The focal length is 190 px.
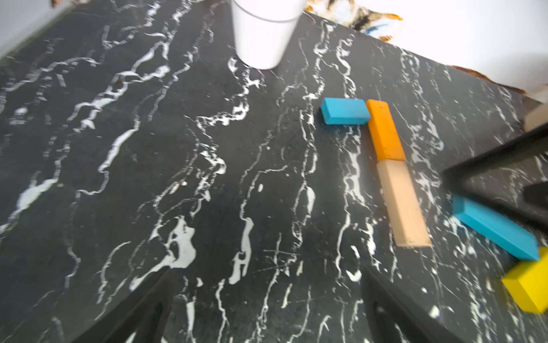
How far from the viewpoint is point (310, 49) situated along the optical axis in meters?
0.312

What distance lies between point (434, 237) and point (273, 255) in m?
0.185

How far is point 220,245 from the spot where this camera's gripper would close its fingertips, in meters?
0.085

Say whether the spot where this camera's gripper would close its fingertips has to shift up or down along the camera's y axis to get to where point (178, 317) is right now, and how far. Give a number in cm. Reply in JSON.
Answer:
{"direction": "down", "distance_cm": 5.4}

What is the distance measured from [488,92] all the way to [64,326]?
65.5 centimetres

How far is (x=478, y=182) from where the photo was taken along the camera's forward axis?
26.1cm

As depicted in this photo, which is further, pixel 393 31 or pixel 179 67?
pixel 393 31

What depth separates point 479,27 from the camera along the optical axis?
349 mm

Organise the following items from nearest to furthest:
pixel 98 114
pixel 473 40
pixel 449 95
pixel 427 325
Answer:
pixel 427 325, pixel 98 114, pixel 449 95, pixel 473 40

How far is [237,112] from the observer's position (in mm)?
230

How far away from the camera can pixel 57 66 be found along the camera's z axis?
208mm

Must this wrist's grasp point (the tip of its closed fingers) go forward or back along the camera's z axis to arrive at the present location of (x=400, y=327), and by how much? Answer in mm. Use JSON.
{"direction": "back", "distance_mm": 23}

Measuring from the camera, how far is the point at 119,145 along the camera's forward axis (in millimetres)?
186

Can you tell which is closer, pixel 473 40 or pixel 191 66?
pixel 191 66

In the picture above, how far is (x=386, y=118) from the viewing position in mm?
259

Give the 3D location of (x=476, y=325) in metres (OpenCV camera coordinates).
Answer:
(0.199, 0.142, 0.183)

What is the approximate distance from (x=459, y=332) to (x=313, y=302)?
0.144m

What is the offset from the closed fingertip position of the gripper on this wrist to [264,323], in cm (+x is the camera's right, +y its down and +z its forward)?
(-0.3, 6.5, 5.6)

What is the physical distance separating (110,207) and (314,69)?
0.296 m

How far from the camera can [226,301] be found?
0.152m

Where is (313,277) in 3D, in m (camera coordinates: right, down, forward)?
(0.040, 0.093, 0.172)

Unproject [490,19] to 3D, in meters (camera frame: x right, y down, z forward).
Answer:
(0.392, -0.242, 0.338)

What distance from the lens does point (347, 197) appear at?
0.213 meters

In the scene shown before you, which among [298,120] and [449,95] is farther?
[449,95]

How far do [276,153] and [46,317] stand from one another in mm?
212

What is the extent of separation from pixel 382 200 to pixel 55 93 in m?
0.364

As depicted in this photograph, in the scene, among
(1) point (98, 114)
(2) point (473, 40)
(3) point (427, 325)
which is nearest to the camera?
(3) point (427, 325)
